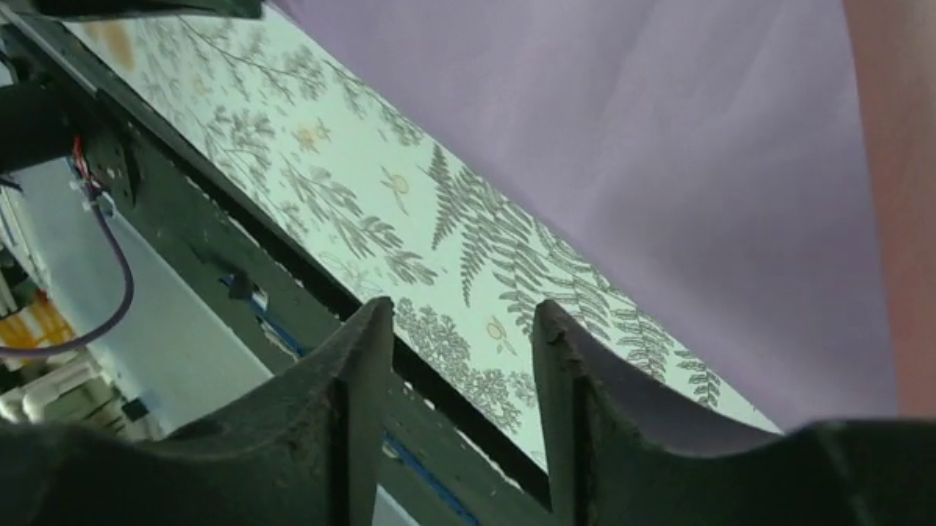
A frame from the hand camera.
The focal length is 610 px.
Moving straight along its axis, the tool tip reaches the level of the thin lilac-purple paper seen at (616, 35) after 68 mm.
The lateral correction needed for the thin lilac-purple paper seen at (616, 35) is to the right.
